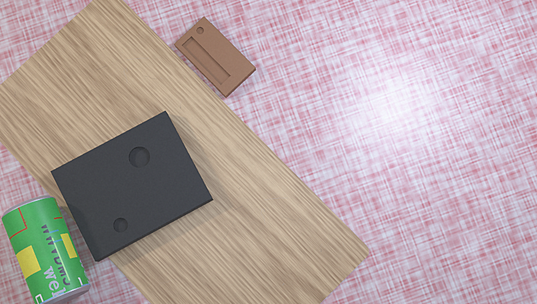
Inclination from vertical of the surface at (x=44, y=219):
55 deg
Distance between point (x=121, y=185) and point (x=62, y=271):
0.126 metres
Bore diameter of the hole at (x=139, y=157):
0.026 metres
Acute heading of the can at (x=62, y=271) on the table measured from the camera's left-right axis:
66 deg
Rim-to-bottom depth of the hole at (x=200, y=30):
0.004 metres
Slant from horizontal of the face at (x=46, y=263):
7 deg
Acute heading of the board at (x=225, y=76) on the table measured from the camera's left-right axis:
46 deg
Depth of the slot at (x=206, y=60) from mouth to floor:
0.004 metres
